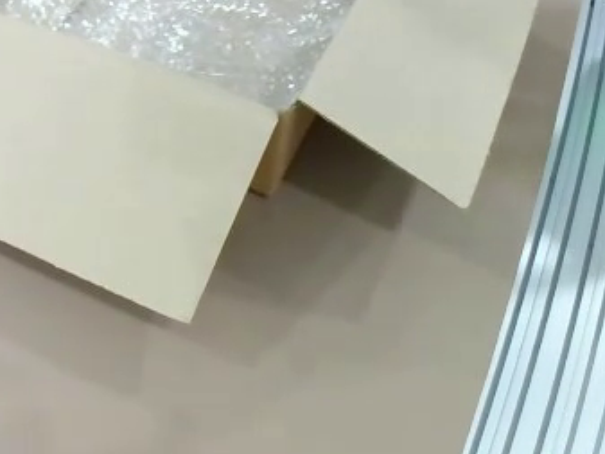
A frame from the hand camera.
- At what distance from the camera does pixel (420,196) appear, in millimeters?
- 466 millimeters
- Say which is nearer to the lens: pixel (397,289) or pixel (198,97).
- pixel (198,97)
- In this picture, how far from the camera is pixel (340,363), in millimeters?
- 406 millimeters
- Give the depth of pixel (27,354) relative to the camera. [millimeters]
- 386 millimeters
- For this photo, is pixel (555,334) or pixel (415,20) closer to the camera?
- pixel (415,20)
- How far apart, point to point, are pixel (415,20) and pixel (27,354), in millimeters?
- 328 millimeters
